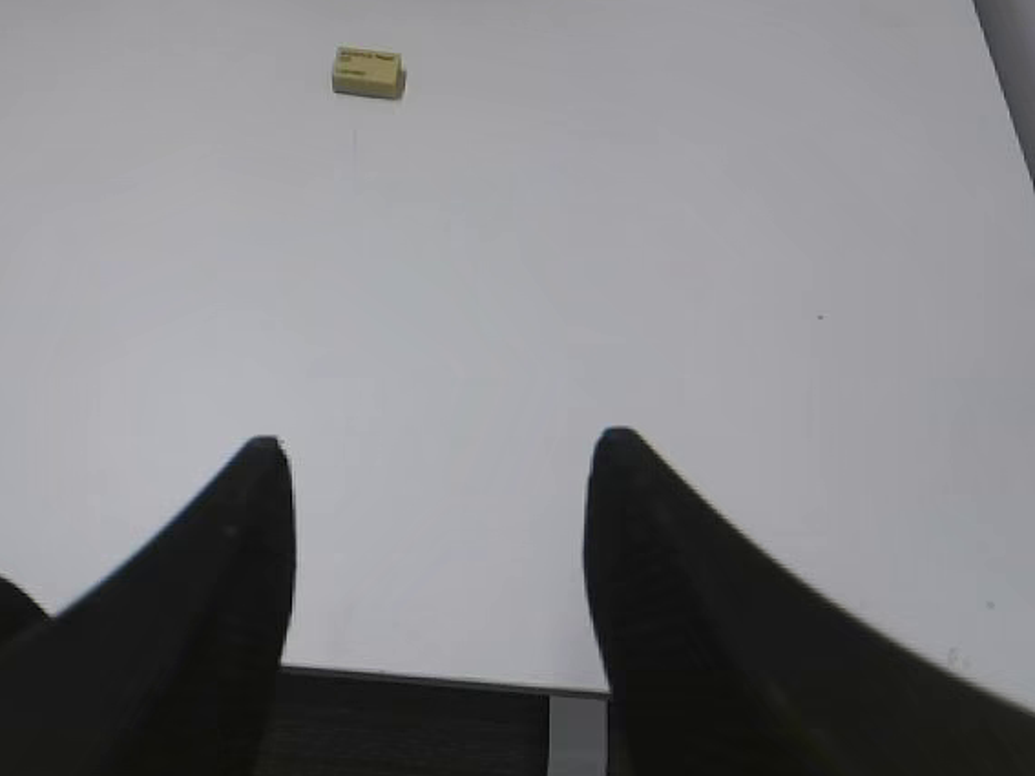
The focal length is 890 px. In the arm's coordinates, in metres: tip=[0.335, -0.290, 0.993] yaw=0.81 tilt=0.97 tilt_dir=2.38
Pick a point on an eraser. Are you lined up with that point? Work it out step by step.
Eraser: pixel (364, 73)
Spot straight below the gripper: (444, 716)
Gap right in the image: about -0.035 m
Gap up in the image: about 0.284 m
Image right, in the arm's axes = (cos(yaw), sin(yaw)) = (cos(0.81), sin(0.81)) = (0.689, 0.724)
Image up, in the arm's axes = (-sin(yaw), cos(yaw)) = (-0.724, 0.689)
Move = gap right * image right + gap up * image up = -0.035 * (0.689, 0.724) + 0.284 * (-0.724, 0.689) = (-0.230, 0.170) m
New position = tip + move = (0.335, -0.290) + (-0.230, 0.170) = (0.105, -0.120) m
Length of the move = sqrt((-0.230)^2 + 0.170^2) = 0.286 m
Lined up (within 0.02 m)? 0.286 >= 0.02, so no
